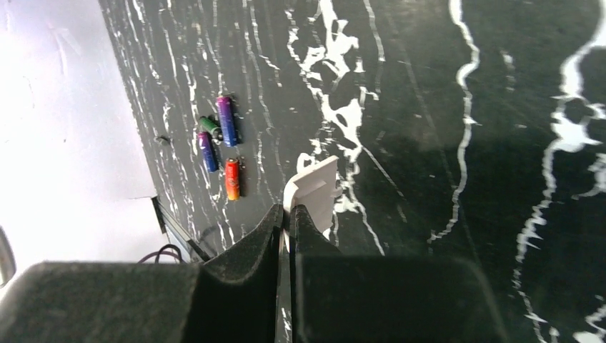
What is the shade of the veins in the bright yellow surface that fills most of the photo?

The surface is black, with white veins.

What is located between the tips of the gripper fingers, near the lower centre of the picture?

It is a thin, flat, white object.

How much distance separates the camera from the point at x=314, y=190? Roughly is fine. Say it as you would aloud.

Fourteen centimetres.

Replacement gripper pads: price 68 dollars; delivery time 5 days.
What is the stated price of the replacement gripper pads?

68 dollars

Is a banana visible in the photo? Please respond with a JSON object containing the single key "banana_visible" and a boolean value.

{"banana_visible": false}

